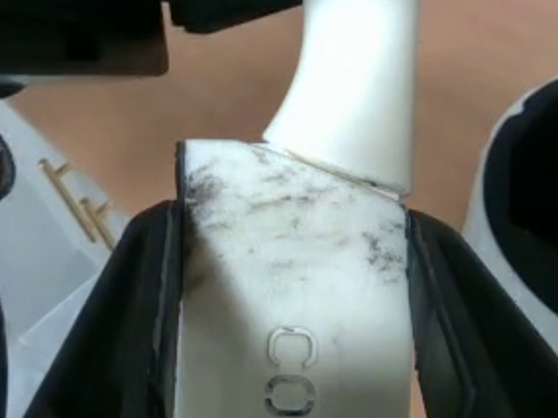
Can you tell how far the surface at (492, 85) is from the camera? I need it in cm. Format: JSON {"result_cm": 54.4}
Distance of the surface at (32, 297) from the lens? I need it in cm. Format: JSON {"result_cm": 128.2}
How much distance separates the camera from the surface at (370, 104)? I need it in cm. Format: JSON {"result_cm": 14.5}
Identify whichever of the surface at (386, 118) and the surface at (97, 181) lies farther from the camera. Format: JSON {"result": "surface at (97, 181)"}
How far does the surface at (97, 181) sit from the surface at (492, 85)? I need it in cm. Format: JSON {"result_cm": 34.3}
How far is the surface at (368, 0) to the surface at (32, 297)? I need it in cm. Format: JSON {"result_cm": 127.1}
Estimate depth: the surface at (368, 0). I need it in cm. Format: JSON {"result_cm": 14.9}
